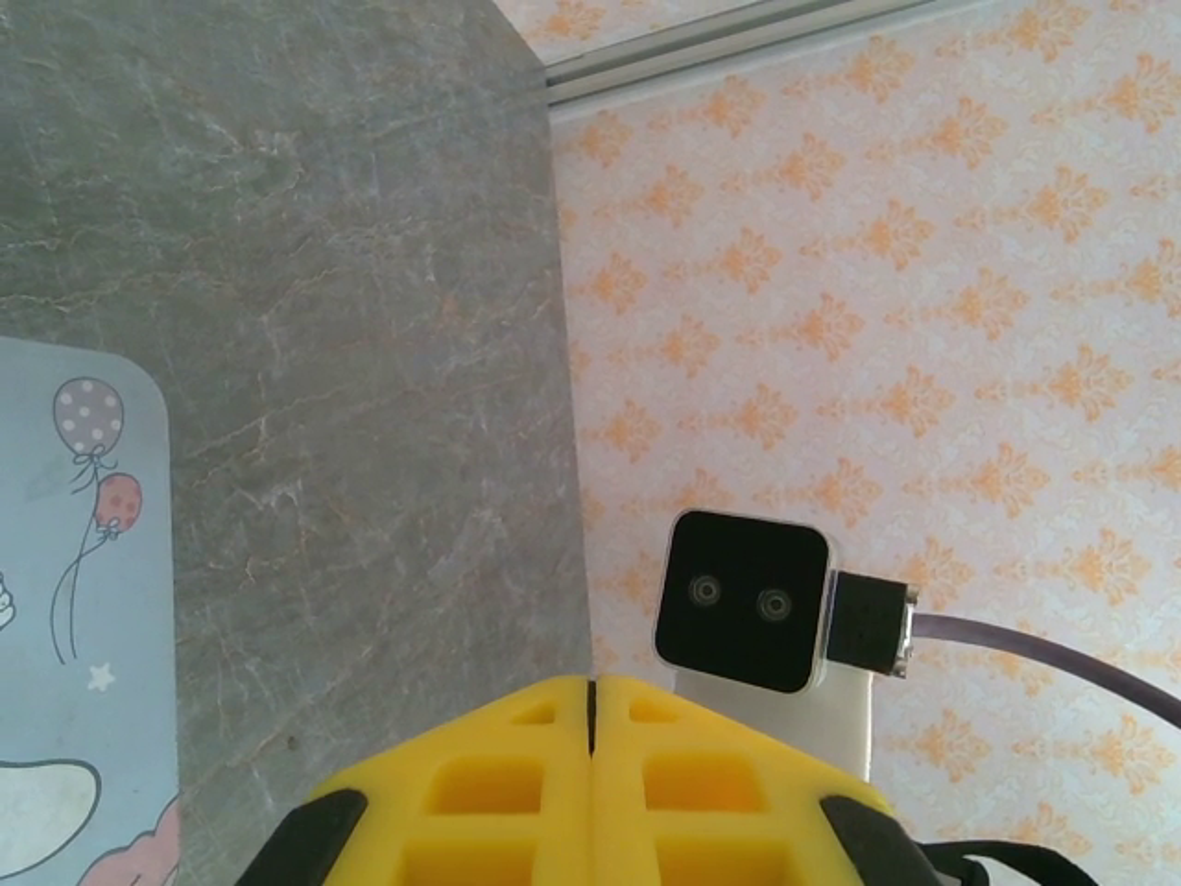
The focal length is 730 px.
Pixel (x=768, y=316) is 167 mm above the table.
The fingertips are 192 mm off the table.
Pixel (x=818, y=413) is 202 mm above the table.
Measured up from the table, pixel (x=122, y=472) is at 75 mm.
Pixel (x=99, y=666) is 75 mm above the table.
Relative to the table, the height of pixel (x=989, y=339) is 339 mm.
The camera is 227 mm above the table.
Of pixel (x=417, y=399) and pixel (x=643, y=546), pixel (x=643, y=546) is higher.
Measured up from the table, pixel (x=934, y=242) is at 307 mm.
